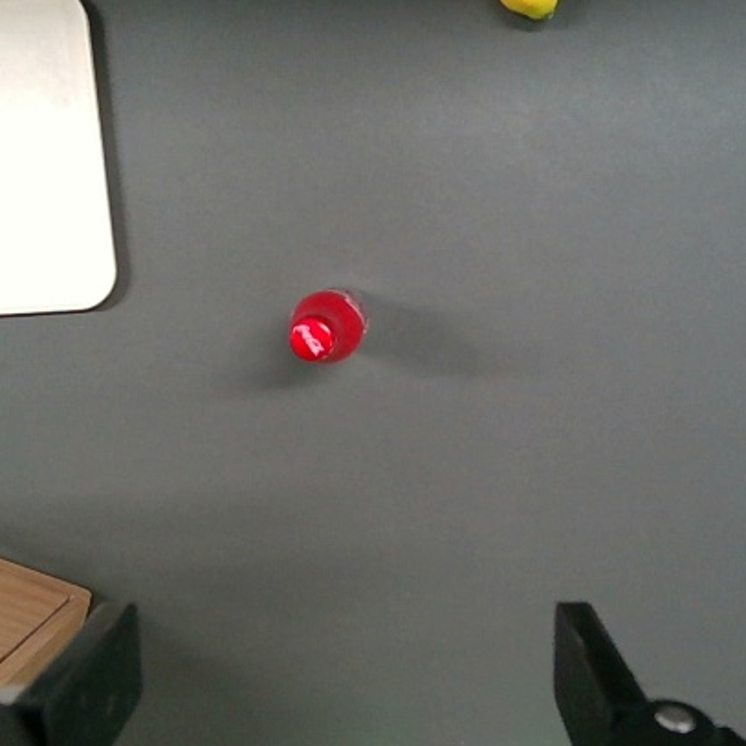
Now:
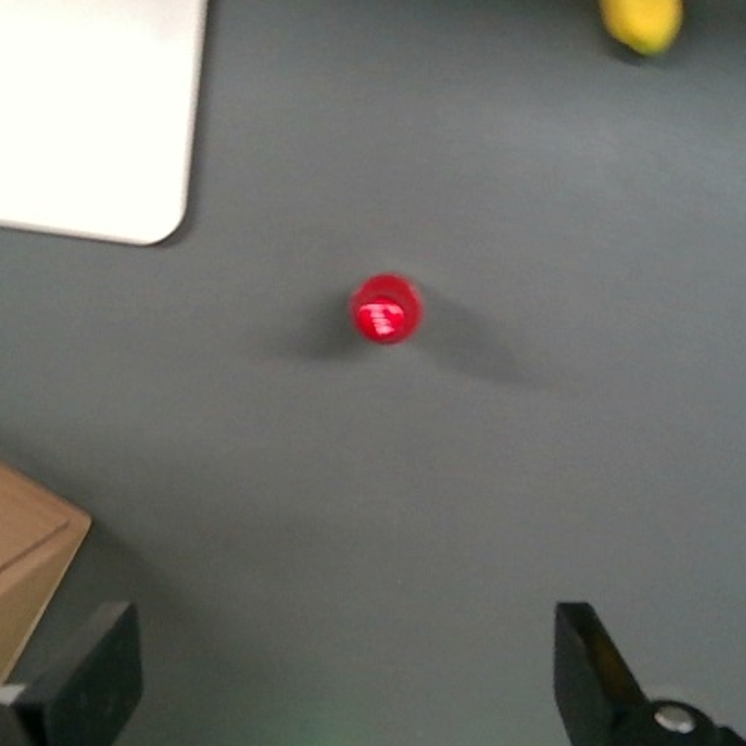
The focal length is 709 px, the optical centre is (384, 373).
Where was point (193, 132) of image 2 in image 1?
[110, 190]
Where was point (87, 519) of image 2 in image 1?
[86, 594]
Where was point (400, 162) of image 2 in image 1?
[319, 176]
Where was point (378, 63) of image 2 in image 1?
[277, 83]
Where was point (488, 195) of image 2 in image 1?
[414, 190]
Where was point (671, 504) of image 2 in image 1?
[666, 463]
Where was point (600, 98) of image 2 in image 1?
[505, 70]
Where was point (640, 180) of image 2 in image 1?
[563, 144]
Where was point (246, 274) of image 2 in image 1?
[191, 318]
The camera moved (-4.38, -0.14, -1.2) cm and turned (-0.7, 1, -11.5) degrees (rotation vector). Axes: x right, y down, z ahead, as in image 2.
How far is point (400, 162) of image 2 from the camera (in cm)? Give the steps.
In image 1: (319, 176)
Lens distortion: small
Corrected for the turn = (319, 176) rotated by (0.7, -1, 11.5) degrees = (348, 156)
Disparity in x = 348 - 400 = -52 px
Pixels from centre = 348 - 384 = -36 px
Depth = (focal length · move right - pixels from centre · move ahead) / disparity = (709 · (-4.38) - (-36) · (-1.2)) / (-52) = (-3105.42 - 43.2) / (-52) = -3148.62 / (-52) = 60.6 cm
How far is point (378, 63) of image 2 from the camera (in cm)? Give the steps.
In image 1: (277, 83)
Lens distortion: small
Corrected for the turn = (277, 83) rotated by (0.7, -1, 11.5) degrees = (325, 55)
Disparity in x = 325 - 378 = -53 px
Pixels from centre = 325 - 384 = -59 px
Depth = (focal length · move right - pixels from centre · move ahead) / disparity = (709 · (-4.38) - (-59) · (-1.2)) / (-53) = (-3105.42 - 70.8) / (-53) = -3176.22 / (-53) = 59.9 cm
